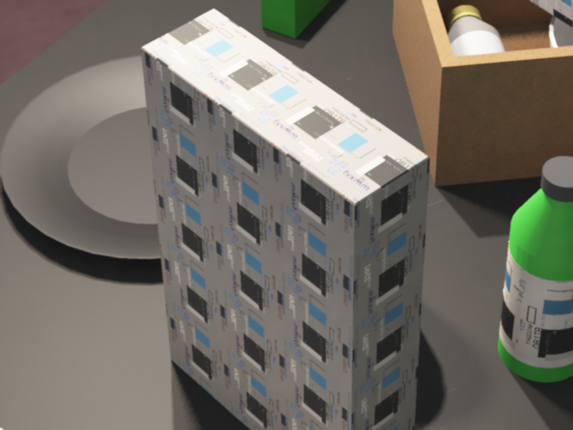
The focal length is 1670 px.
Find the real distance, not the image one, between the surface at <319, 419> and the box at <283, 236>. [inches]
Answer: In the real scene, the surface at <319, 419> and the box at <283, 236> are separated by 5.6 inches, point to point.
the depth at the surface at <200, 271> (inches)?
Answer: From the lens, the surface at <200, 271> is about 42.6 inches away.
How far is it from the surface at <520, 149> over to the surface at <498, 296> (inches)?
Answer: The actual distance between the surface at <520, 149> and the surface at <498, 296> is close to 5.3 inches.
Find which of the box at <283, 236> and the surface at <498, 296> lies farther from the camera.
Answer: As for the box at <283, 236> and the surface at <498, 296>, the farther away is the surface at <498, 296>.
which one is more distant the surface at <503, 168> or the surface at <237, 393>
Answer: Of the pair the surface at <503, 168> and the surface at <237, 393>, the one farther out is the surface at <503, 168>.
